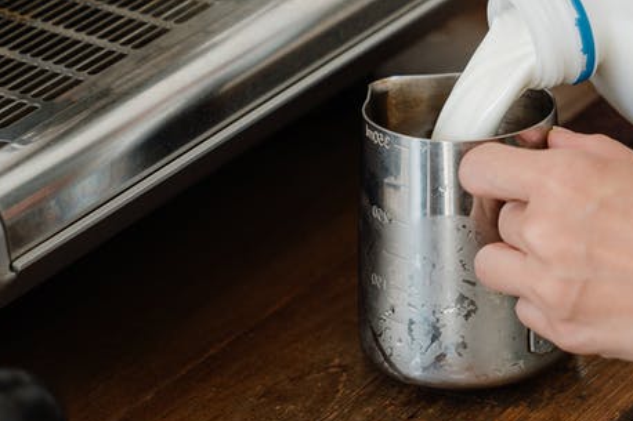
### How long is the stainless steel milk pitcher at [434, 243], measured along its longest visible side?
10.9 cm.

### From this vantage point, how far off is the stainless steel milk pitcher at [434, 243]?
87.6 cm.

